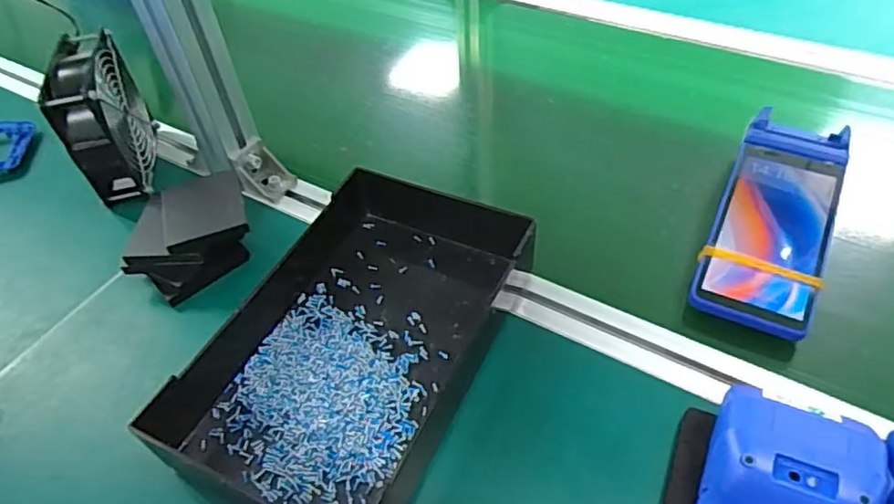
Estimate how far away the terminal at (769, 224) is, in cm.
49.3
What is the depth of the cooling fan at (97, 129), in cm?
57.4
